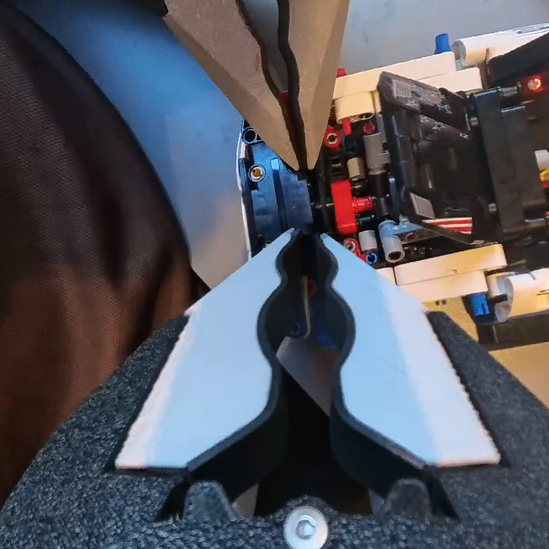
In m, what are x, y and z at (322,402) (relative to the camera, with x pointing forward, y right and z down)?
(0.186, 0.024, 0.062)

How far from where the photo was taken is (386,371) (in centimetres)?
7.9

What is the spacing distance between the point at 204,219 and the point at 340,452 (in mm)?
155

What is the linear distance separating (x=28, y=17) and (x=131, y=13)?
6.3 centimetres

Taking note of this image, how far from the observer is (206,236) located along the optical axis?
206 mm

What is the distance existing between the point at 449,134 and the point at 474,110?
2.3cm

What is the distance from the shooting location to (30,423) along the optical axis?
0.150 meters

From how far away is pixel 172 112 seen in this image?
21.6 centimetres

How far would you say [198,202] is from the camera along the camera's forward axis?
0.684 ft

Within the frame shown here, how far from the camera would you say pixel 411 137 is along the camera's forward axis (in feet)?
0.371

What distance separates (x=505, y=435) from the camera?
0.212 feet

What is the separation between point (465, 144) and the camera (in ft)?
0.419

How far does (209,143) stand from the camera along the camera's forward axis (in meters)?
0.210

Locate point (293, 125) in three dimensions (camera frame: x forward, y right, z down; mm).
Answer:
(143, 8, -54)

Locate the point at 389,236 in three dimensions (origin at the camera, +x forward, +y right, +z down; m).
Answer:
(0.147, 0.045, -0.015)
